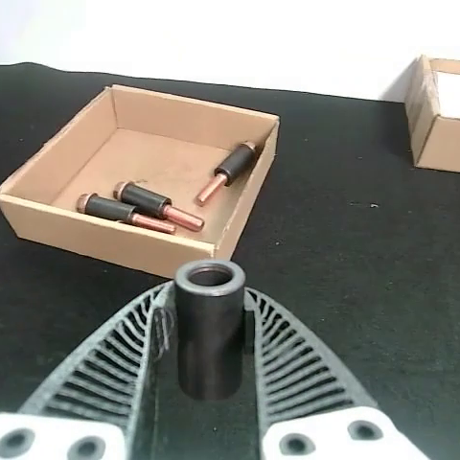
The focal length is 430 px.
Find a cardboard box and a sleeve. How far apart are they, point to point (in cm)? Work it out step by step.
Cardboard box: at (91, 231), depth ≈ 28.6 cm
Sleeve: at (207, 331), depth ≈ 11.8 cm
Gap in the image plane ≈ 8.4 cm
Depth gap = 28.6 - 11.8 = 16.8 cm
Distance = sqrt(gap in the image plane^2 + depth gap^2) = sqrt(8.4^2 + 16.8^2) = 18.8 cm
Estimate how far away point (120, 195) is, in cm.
33.1
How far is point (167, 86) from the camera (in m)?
0.473
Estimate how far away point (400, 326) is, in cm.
27.3
